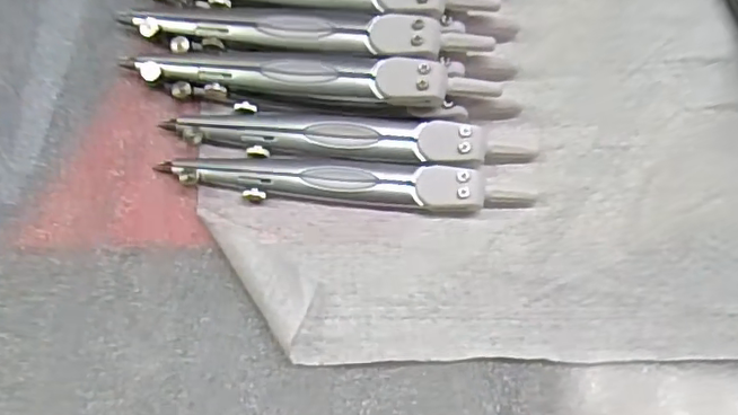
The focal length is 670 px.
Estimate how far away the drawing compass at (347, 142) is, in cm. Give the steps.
Edge pixels: (163, 128), (534, 147)
Real size: about 13.0 cm
Size in pixels = sqrt((534 - 163)^2 + (147 - 128)^2) = 371 px
Depth = focal length * real size / size in pixels = 670 * 13.0 / 371 = 23.5 cm
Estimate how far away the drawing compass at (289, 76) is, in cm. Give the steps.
Edge pixels: (138, 74), (498, 85)
Real size: about 12.5 cm
Size in pixels = sqrt((498 - 138)^2 + (85 - 74)^2) = 360 px
Depth = focal length * real size / size in pixels = 670 * 12.5 / 360 = 23.3 cm
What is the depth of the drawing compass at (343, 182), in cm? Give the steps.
Edge pixels: (171, 174), (532, 193)
Real size: about 12.5 cm
Size in pixels = sqrt((532 - 171)^2 + (193 - 174)^2) = 361 px
Depth = focal length * real size / size in pixels = 670 * 12.5 / 361 = 23.2 cm
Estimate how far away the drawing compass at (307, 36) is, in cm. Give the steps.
Edge pixels: (132, 27), (494, 38)
Real size: about 12.7 cm
Size in pixels = sqrt((494 - 132)^2 + (38 - 27)^2) = 362 px
Depth = focal length * real size / size in pixels = 670 * 12.7 / 362 = 23.5 cm
